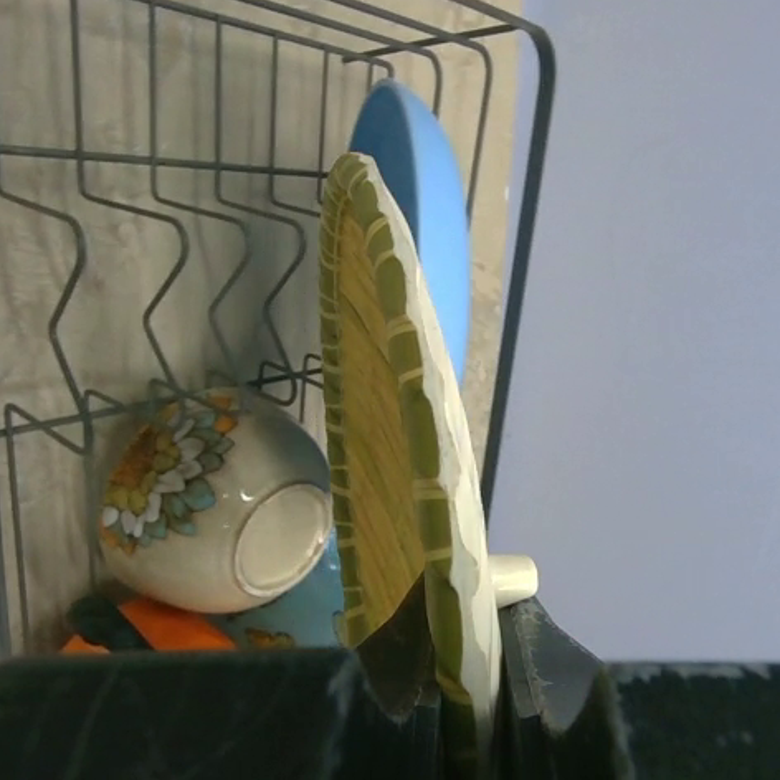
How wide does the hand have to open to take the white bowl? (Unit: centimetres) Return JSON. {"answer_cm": 10.0}
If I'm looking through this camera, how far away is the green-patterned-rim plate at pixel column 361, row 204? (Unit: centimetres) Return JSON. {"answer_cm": 12.4}
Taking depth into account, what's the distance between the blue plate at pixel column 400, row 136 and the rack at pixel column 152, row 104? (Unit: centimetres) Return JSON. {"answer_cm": 12.3}
